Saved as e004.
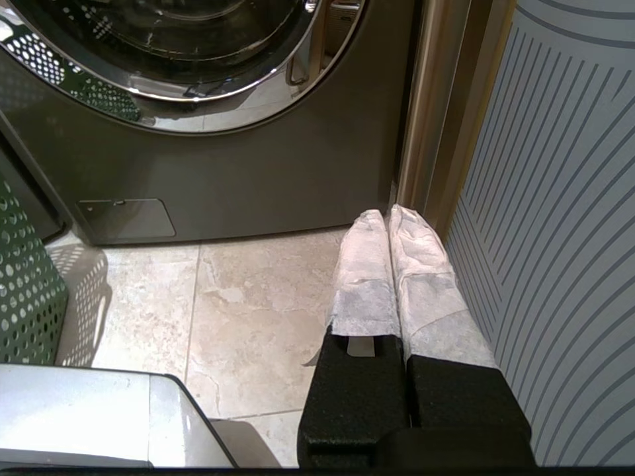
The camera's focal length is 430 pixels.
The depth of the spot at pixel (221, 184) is 831 mm.
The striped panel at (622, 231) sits 191 mm from the camera.
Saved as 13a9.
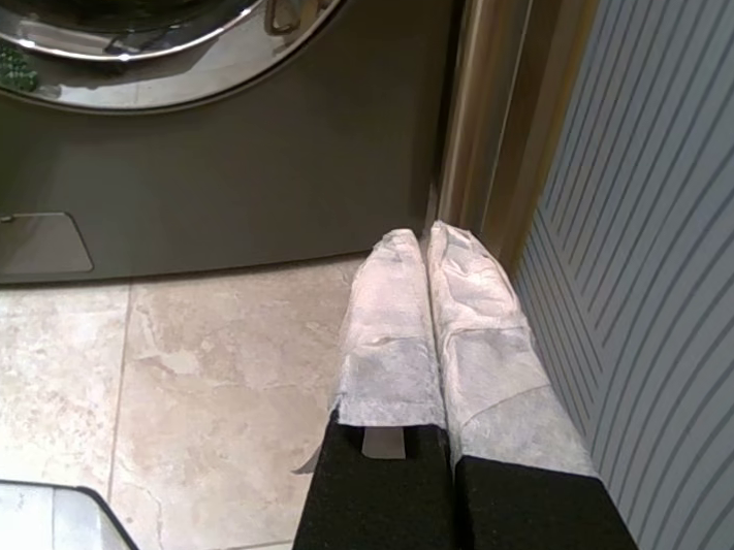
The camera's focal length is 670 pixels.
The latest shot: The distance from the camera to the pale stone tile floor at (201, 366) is 857 mm.
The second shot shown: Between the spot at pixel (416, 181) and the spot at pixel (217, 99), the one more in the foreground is the spot at pixel (217, 99).
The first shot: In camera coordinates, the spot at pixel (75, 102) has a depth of 686 mm.
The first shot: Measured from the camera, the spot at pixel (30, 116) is 709 mm away.
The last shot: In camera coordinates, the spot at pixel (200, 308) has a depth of 919 mm.
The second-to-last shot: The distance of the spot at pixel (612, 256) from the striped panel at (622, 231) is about 15 mm.
